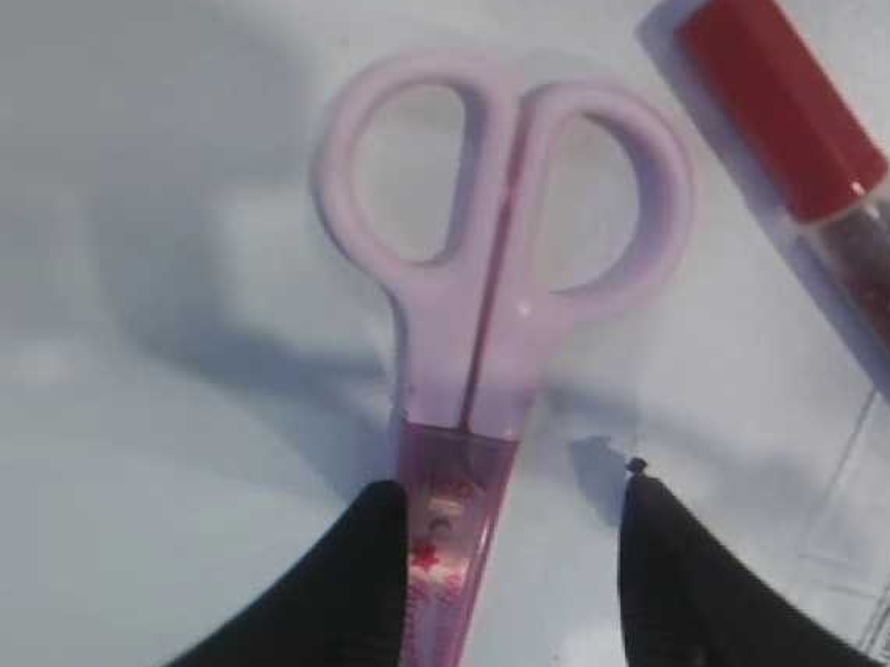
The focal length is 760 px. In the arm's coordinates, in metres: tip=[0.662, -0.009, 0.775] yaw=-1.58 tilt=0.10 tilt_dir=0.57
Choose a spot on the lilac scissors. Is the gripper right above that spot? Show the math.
Lilac scissors: at (499, 218)
Spot straight below the gripper: (516, 512)
Offset right in the picture ≈ -0.003 m
Offset up in the picture ≈ 0.049 m
Picture right, in the arm's axes = (cos(yaw), sin(yaw)) = (cos(-1.58), sin(-1.58)) = (-0.009, -1.000)
Picture up, in the arm's axes = (-sin(yaw), cos(yaw)) = (1.000, -0.009)
Move = offset right · picture right + offset up · picture up = -0.003 · (-0.009, -1.000) + 0.049 · (1.000, -0.009) = (0.049, 0.003) m
Target = tip + move = (0.662, -0.009) + (0.049, 0.003) = (0.711, -0.006) m
Distance to move = √(0.049² + 0.003²) = 0.049 m
Lined up (within 0.02 m)? 0.049 ≥ 0.02, so no
